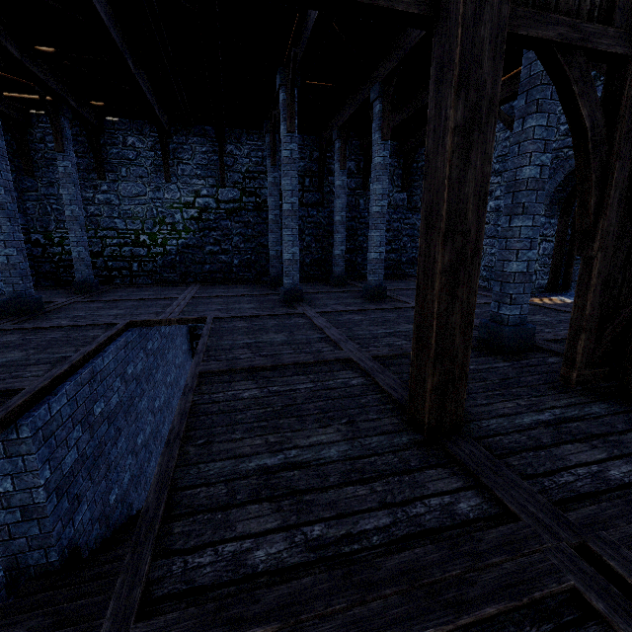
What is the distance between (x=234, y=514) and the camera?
184 centimetres

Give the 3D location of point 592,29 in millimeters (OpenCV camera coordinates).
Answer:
(2103, -2186, 2408)

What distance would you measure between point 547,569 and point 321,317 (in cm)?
538

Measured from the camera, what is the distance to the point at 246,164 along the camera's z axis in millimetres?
12805

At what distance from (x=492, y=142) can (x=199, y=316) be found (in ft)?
19.8

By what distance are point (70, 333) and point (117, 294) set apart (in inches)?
187

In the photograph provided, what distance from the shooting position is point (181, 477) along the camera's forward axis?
214 centimetres

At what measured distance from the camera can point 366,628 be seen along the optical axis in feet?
4.17

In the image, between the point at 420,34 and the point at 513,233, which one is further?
the point at 420,34

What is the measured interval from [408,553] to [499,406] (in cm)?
202

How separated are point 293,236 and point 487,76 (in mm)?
6349

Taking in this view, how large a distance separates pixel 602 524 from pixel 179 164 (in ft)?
47.1

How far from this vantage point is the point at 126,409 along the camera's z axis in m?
5.73

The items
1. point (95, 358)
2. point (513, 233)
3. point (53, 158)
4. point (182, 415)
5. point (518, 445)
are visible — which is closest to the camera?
point (518, 445)

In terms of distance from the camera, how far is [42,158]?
1114 cm

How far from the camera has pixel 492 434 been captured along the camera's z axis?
8.63 ft

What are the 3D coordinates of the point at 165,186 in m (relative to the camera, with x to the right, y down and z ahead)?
(-5.84, -5.04, 12.26)

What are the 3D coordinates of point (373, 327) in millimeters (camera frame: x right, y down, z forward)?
(1095, 215, 5992)

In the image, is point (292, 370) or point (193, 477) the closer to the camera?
point (193, 477)

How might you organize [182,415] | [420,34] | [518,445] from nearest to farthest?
1. [518,445]
2. [182,415]
3. [420,34]

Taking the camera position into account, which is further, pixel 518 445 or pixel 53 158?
pixel 53 158

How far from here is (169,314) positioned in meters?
6.95

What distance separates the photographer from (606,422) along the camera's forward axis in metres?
2.80
